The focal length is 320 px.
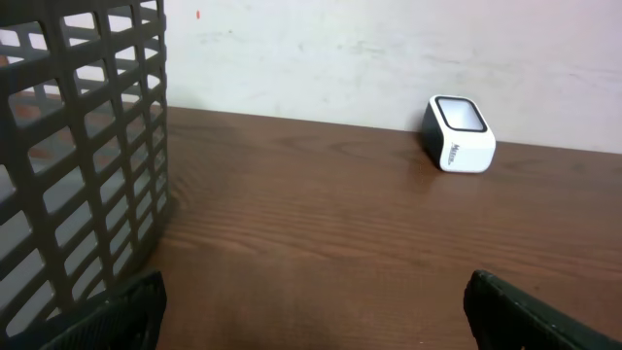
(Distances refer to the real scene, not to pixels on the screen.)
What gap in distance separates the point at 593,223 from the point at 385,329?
0.361m

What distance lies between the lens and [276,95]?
0.577 m

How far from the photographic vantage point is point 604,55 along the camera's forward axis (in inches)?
20.74

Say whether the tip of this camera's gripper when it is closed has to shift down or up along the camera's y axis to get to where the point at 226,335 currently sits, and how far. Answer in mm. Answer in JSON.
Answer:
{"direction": "down", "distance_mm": 90}

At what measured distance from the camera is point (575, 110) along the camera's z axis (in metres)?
0.580

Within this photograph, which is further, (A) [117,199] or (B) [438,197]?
(B) [438,197]

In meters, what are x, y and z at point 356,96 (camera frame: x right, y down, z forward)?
(0.078, -0.145, 0.577)

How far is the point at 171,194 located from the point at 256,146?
157 millimetres

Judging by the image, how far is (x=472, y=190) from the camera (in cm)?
45.4

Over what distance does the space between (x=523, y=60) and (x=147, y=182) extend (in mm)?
605

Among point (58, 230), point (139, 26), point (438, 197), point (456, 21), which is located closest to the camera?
point (58, 230)

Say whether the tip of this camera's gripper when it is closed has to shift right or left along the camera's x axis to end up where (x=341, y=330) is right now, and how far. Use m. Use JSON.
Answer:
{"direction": "right", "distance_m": 0.024}

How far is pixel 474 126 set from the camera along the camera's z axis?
0.470m

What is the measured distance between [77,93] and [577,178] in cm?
67.0

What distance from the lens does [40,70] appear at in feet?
0.413

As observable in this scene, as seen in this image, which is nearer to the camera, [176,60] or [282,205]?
[282,205]

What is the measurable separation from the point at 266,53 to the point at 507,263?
46.4cm

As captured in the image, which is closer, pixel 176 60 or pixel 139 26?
pixel 139 26

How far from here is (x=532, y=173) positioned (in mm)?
518

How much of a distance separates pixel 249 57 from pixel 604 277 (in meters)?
0.566

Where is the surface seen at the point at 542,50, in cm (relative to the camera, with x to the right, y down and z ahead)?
(38.6, -21.2, 52.6)

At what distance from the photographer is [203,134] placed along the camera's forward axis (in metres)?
0.499

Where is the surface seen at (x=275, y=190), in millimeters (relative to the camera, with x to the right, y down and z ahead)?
(-48, 18, 400)

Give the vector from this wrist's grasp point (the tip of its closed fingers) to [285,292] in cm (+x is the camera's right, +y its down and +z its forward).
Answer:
(-2.4, 7.0, 18.6)

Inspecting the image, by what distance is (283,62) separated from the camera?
0.545m

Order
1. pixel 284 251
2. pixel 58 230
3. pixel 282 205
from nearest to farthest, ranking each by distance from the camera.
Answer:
pixel 58 230 < pixel 284 251 < pixel 282 205

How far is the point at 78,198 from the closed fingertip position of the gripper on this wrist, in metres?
0.139
